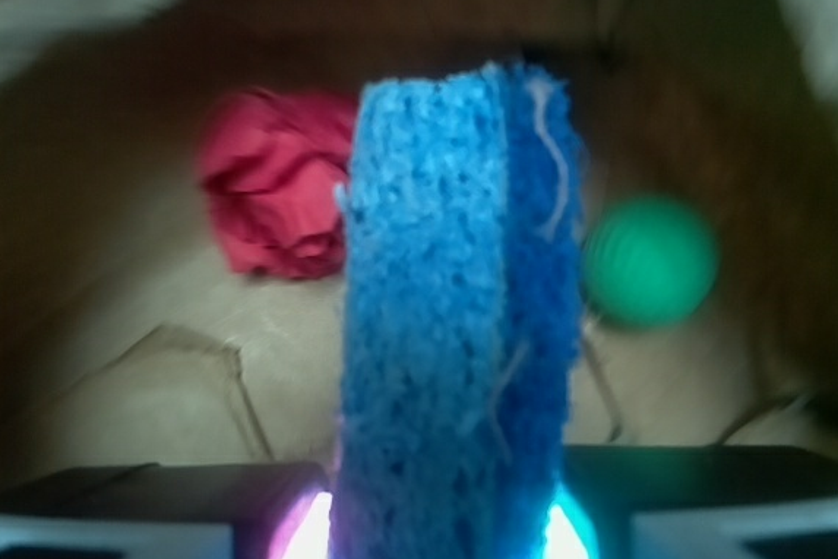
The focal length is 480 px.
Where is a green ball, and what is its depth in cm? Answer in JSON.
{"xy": [650, 261], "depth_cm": 13.7}
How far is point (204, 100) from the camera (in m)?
0.125
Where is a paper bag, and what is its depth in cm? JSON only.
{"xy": [54, 24], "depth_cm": 7.7}
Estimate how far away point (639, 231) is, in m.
0.138
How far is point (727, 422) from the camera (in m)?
0.171
